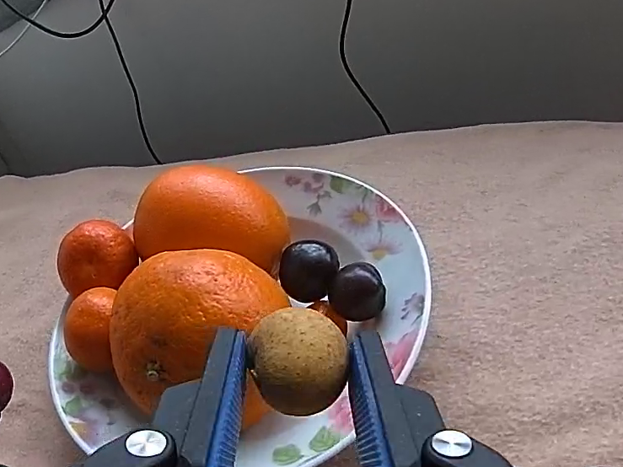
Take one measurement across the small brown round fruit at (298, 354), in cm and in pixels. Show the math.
Physical size ≈ 2.5 cm
Opposite edges: (291, 307), (307, 415)
Size in pixels = √((307 - 291)² + (415 - 307)²) = 109 px
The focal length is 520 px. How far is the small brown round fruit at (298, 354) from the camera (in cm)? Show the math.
Distance from the camera = focal length · physical size / size in pixels = 520 · 2.5 / 109 = 11.9 cm
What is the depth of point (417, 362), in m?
0.211
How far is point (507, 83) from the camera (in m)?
0.430
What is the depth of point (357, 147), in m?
0.339
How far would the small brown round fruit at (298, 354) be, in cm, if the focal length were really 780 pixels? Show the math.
Distance from the camera = focal length · physical size / size in pixels = 780 · 2.5 / 109 = 17.9 cm
